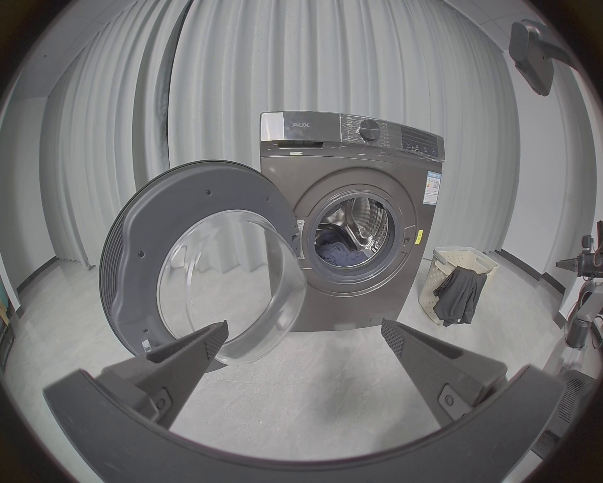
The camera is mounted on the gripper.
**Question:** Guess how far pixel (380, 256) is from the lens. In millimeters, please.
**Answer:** The depth is 586 millimeters.

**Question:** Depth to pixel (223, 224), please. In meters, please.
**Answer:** Close to 0.258 meters.

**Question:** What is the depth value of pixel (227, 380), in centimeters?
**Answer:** It's roughly 46.8 centimeters from the lens.

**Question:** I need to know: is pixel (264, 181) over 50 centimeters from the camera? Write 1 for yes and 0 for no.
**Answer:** 0

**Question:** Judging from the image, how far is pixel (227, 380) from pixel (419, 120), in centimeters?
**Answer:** Around 174.7 centimeters, point to point.

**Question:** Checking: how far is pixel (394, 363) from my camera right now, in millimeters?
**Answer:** About 515 millimeters.

